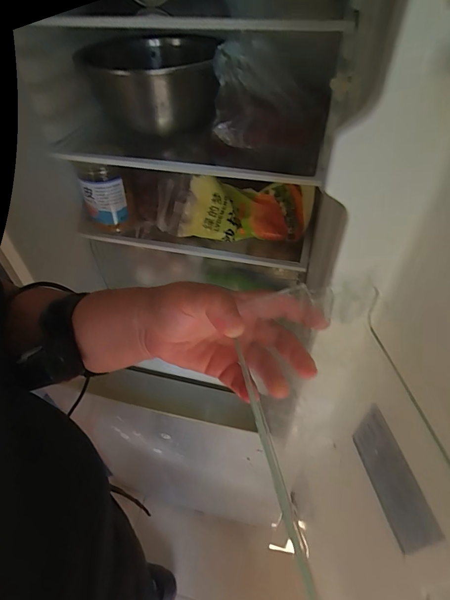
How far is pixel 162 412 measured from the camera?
0.600 meters

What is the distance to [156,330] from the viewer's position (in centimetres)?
26.5

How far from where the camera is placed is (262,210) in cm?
57.9

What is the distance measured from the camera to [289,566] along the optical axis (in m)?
1.067

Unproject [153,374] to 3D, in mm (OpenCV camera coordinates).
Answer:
(-135, 140, 655)

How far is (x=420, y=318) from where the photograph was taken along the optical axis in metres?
0.275

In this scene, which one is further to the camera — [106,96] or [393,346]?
[106,96]

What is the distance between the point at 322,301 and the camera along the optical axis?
0.806 ft

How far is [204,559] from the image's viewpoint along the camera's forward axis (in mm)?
1071

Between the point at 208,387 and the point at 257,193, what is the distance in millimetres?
352

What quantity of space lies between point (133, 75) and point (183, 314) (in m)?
0.372

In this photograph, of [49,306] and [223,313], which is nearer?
[223,313]

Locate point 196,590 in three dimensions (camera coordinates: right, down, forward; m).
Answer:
(-0.084, 0.857, 1.026)

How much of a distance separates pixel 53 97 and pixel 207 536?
3.982ft

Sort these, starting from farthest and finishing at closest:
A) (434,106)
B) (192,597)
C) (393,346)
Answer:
(192,597), (393,346), (434,106)

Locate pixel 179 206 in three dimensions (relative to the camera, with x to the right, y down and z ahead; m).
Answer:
(-0.076, -0.154, 0.577)

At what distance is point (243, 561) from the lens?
107.3 cm

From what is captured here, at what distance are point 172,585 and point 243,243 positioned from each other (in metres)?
1.032

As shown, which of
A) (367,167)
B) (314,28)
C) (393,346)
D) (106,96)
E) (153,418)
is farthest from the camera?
(153,418)

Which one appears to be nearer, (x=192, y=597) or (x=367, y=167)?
(x=367, y=167)

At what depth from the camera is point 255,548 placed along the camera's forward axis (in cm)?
108.7

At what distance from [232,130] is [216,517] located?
113.3cm

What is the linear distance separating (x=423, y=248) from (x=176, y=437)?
581 millimetres
